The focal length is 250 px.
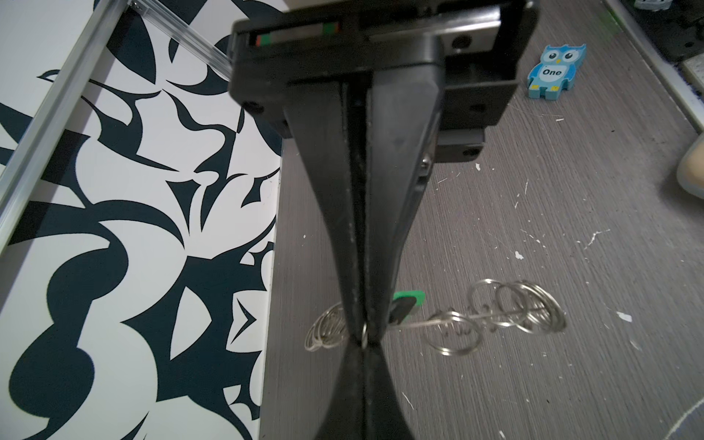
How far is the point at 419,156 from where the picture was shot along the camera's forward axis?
0.07 meters

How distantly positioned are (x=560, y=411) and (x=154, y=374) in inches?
22.97

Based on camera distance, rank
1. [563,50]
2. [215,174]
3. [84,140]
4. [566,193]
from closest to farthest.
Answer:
[566,193]
[563,50]
[84,140]
[215,174]

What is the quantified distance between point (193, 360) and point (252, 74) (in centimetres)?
56.3

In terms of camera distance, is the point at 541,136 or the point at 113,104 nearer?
the point at 541,136

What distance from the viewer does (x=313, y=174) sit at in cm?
7.8

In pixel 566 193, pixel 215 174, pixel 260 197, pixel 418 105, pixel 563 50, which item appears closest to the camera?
pixel 418 105

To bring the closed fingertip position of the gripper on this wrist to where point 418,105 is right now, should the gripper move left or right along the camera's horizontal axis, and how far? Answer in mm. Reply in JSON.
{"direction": "right", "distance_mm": 17}

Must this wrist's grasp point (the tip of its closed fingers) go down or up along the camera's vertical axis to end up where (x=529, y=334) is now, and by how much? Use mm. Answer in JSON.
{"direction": "down", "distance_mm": 88}

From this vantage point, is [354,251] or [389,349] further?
[389,349]

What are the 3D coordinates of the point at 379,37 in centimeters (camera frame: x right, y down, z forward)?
(0.6, -4.9, 7.4)

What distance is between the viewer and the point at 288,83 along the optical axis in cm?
7.7

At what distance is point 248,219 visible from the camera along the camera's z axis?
0.63m

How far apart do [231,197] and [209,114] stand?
0.20m

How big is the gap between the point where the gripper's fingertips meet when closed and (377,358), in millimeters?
18

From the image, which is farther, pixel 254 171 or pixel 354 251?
pixel 254 171

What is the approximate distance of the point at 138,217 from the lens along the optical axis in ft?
1.48

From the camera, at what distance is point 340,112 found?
7.5cm

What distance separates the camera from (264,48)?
80 mm

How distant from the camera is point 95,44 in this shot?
0.44m

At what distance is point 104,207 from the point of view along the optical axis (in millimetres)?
418

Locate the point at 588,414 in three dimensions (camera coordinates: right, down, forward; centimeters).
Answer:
(23.0, 19.4, 24.8)

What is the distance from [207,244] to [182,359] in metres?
0.20

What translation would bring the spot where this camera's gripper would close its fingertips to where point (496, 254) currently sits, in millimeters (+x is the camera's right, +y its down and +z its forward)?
(186, 6, 242)

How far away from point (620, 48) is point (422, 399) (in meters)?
0.51

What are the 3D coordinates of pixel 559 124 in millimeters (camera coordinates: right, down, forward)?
(273, -110, 338)

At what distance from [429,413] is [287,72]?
0.40 meters
